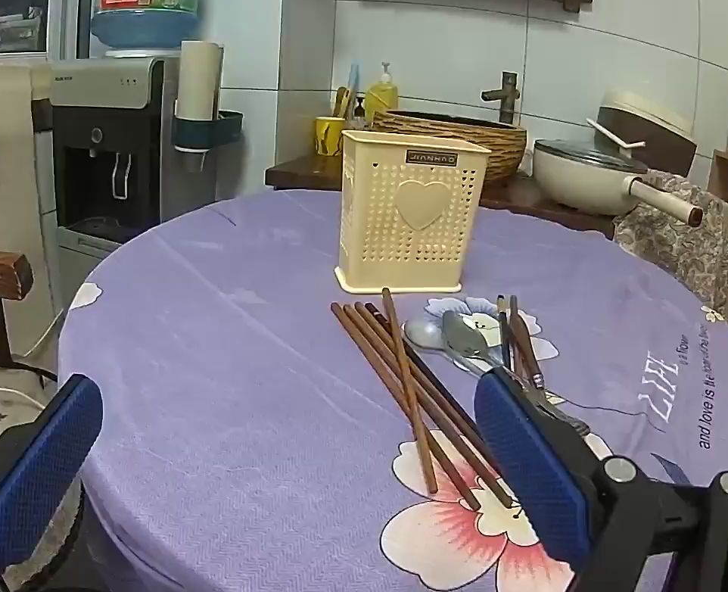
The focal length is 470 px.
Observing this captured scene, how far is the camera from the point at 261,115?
1029mm

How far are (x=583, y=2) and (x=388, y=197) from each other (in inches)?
45.36

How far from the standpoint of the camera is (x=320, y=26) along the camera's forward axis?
114.8cm

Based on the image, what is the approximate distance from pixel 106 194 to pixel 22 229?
0.23m

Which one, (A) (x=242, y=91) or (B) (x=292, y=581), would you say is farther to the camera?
(A) (x=242, y=91)

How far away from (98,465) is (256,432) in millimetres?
99

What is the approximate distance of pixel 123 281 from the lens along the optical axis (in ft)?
1.39

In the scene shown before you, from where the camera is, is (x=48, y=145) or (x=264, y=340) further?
(x=48, y=145)

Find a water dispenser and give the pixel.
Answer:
(110, 149)

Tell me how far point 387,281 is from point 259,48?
31.07 inches

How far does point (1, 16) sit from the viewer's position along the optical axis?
694mm

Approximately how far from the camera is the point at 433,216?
0.45m

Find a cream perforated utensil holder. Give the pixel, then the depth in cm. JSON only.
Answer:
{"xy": [407, 216], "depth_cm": 44.5}

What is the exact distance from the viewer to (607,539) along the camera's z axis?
0.194 ft

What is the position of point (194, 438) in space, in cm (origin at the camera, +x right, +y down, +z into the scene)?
(-9.9, 8.9, 25.9)

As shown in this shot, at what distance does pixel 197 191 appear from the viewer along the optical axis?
3.409ft

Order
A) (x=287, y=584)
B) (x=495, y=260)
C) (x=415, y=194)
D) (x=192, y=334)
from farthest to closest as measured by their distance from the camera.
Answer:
1. (x=495, y=260)
2. (x=415, y=194)
3. (x=192, y=334)
4. (x=287, y=584)

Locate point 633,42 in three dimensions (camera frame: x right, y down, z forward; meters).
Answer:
(0.851, -0.711, 1.076)

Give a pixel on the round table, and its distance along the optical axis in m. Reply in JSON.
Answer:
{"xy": [231, 399], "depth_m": 0.298}

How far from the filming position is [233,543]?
199 millimetres
